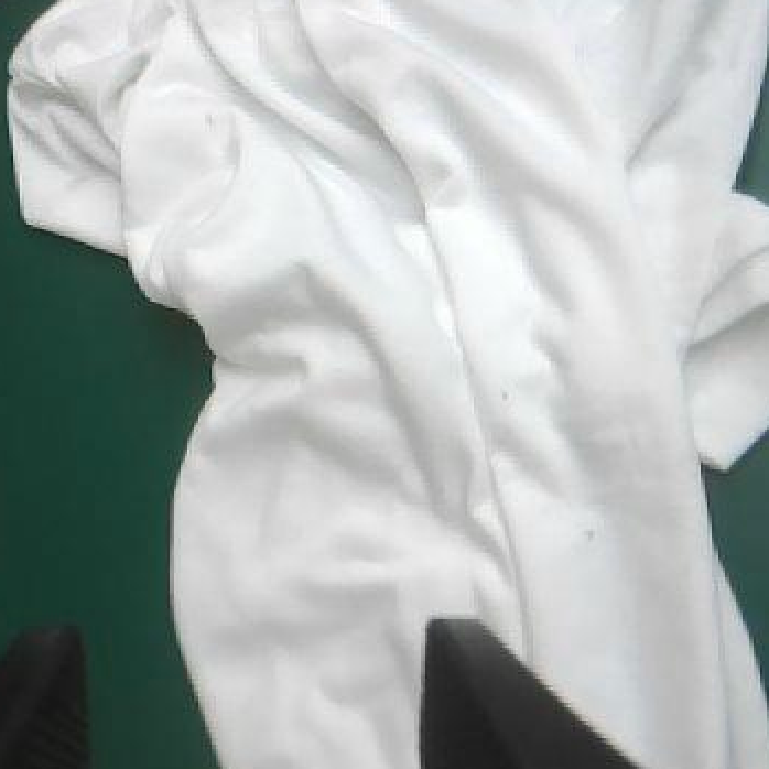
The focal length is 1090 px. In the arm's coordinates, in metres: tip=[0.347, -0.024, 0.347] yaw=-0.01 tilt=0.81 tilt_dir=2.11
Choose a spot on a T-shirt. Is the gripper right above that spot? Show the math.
T-shirt: pixel (477, 338)
Spot straight below the gripper: (660, 722)
Error right in the image ≈ -0.042 m
Error up in the image ≈ 0.135 m
Image right, in the arm's axes = (cos(yaw), sin(yaw)) = (cos(-0.01), sin(-0.01)) = (1.000, -0.010)
Image up, in the arm's axes = (-sin(yaw), cos(yaw)) = (0.010, 1.000)
Move = error right × image right + error up × image up = -0.042 × (1.000, -0.010) + 0.135 × (0.010, 1.000) = (-0.041, 0.135) m
Goal = tip + move = (0.347, -0.024) + (-0.041, 0.135) = (0.306, 0.111) m
Distance to move = √((-0.041)² + 0.135²) = 0.141 m
Lined up (within 0.02 m)? 0.141 ≥ 0.02, so no
